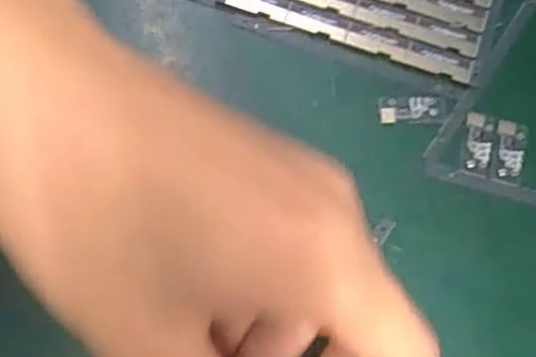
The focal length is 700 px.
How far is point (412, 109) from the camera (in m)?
0.269
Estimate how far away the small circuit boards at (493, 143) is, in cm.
26.7
